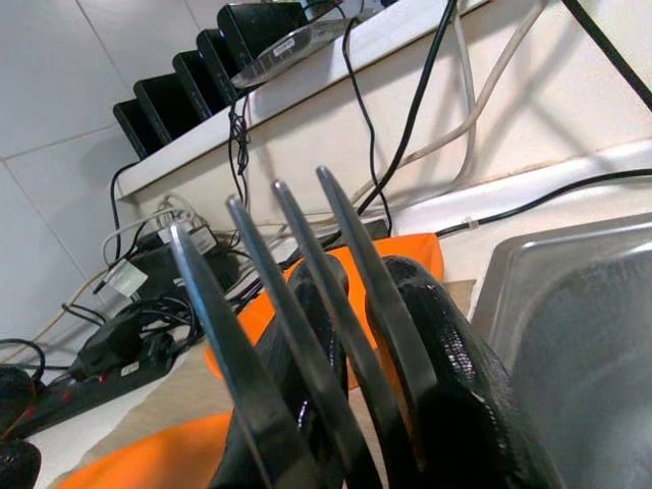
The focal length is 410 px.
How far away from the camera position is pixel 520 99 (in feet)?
1.27

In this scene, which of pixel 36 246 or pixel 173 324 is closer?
pixel 173 324

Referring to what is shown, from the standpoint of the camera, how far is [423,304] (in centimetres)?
6.9

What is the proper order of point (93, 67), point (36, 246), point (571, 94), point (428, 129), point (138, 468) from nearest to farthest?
point (138, 468) → point (571, 94) → point (428, 129) → point (36, 246) → point (93, 67)

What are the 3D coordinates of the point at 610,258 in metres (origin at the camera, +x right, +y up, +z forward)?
(0.212, -0.012, 0.304)

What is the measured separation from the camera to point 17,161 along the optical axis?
0.66 meters

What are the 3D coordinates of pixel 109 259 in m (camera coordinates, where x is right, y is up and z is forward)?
(-0.398, -0.032, 0.738)

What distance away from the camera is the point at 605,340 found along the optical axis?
1.029 ft

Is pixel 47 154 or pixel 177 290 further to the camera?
pixel 47 154

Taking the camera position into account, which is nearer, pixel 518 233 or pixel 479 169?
pixel 518 233

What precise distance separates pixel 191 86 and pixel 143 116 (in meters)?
0.15

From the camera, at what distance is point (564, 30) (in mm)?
342

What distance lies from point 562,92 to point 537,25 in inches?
2.47

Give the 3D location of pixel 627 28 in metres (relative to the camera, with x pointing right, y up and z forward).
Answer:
(0.238, 0.171, 0.324)

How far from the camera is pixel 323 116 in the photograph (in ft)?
1.60

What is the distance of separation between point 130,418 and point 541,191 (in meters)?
0.47

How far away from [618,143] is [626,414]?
0.23m

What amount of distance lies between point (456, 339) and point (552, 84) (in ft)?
1.28

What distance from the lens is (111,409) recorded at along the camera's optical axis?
0.46 m

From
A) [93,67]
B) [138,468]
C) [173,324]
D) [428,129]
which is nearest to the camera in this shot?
[138,468]

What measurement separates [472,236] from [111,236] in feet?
2.02

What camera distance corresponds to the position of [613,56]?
0.27m

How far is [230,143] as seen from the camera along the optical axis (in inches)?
21.45
